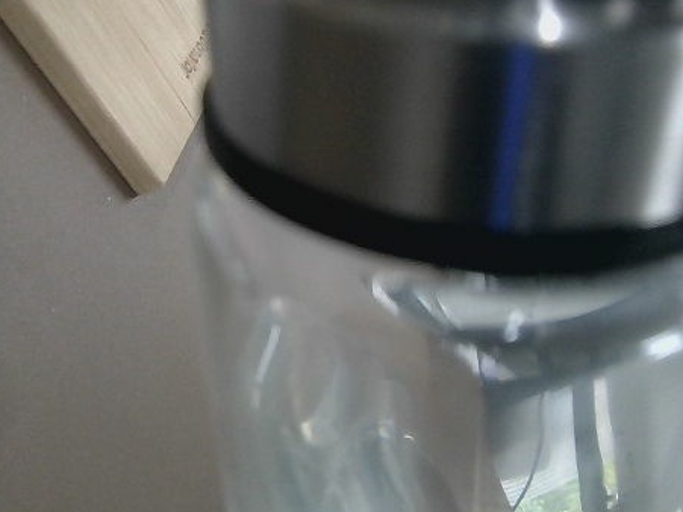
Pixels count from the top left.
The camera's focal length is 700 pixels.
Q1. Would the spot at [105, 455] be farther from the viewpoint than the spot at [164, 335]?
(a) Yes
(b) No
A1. (b) No

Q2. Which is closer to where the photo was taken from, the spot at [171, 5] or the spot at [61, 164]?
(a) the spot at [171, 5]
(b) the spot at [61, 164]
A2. (b) the spot at [61, 164]

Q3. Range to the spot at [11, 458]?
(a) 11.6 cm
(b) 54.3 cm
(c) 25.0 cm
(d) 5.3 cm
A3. (c) 25.0 cm

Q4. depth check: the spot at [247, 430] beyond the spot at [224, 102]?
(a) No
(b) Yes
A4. (a) No

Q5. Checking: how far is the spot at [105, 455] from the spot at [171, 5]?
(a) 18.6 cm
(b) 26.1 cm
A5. (b) 26.1 cm

